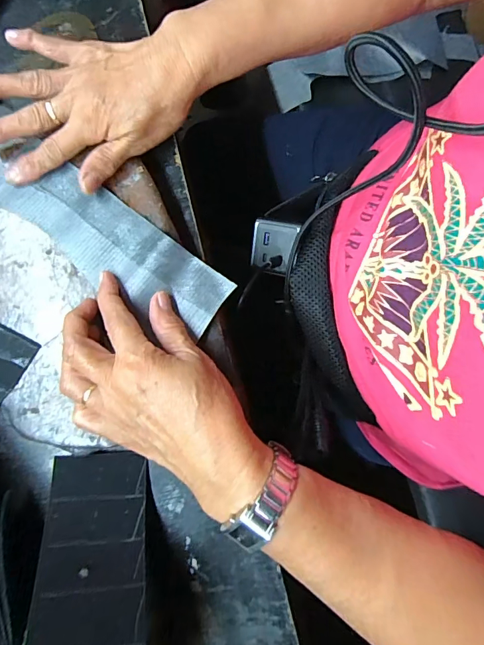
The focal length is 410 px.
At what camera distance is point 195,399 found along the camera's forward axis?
0.830ft

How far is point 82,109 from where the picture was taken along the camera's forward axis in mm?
280

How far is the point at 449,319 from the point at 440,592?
15.6 centimetres

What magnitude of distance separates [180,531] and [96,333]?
0.157 m

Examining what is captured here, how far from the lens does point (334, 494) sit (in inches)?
10.57

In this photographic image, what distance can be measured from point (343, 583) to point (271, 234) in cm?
25.8

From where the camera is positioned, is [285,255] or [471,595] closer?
[471,595]

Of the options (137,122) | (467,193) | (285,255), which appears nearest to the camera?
(467,193)

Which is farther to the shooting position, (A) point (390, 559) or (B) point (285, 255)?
(B) point (285, 255)

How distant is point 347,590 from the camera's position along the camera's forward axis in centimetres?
25.4

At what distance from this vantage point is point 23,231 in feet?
1.022

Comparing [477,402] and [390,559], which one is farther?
[390,559]

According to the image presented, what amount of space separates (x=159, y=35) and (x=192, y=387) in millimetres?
249

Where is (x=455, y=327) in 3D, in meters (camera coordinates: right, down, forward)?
(0.102, 0.000, 0.198)

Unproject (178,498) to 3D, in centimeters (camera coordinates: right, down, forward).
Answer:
(-4.8, 12.5, 31.9)

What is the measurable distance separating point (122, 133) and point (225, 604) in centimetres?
34.7

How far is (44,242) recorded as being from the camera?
1.019 ft

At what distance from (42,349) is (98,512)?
0.121 metres

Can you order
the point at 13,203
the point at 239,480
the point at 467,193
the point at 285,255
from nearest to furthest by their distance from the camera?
the point at 467,193, the point at 239,480, the point at 13,203, the point at 285,255

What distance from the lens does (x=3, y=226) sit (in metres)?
0.312

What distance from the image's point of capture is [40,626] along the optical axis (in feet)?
0.830

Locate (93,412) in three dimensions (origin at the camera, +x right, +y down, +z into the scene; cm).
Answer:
(-10.0, 5.7, 28.0)

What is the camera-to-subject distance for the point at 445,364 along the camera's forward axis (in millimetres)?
205
